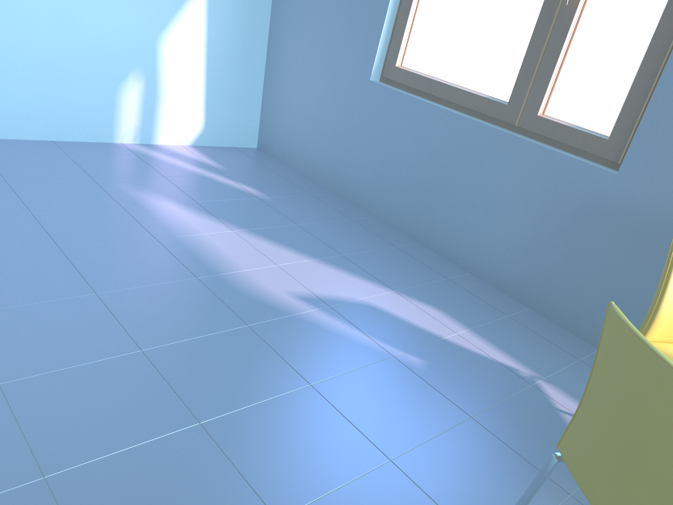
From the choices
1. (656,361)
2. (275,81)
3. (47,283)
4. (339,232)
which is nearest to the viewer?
(656,361)

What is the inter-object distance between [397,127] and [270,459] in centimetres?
214

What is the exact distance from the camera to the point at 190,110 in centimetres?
370

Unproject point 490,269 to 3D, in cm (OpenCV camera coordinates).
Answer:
(76, 9, 286)

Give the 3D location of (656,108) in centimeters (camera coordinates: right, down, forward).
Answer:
(123, -55, 224)

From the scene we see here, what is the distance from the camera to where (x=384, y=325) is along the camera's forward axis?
88.9 inches

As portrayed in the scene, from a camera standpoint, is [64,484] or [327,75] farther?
[327,75]

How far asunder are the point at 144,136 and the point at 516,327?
2.46m

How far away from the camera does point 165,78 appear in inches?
139

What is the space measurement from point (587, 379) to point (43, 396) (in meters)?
1.89

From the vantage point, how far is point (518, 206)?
8.89 ft

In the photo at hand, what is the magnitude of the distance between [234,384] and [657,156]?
5.93 feet

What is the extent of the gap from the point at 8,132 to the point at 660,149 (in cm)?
313

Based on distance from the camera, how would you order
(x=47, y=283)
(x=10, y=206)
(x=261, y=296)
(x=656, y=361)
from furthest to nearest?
(x=10, y=206), (x=261, y=296), (x=47, y=283), (x=656, y=361)

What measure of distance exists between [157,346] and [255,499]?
2.09 ft

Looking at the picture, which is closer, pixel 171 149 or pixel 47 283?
pixel 47 283

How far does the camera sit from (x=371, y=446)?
162cm

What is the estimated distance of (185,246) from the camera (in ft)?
8.10

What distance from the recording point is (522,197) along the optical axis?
269 cm

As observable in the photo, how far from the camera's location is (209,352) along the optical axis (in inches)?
72.5

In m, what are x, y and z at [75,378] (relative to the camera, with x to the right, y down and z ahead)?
(-0.71, 0.34, 1.59)

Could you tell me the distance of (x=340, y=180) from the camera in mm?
3559

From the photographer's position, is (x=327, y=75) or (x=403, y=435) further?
(x=327, y=75)
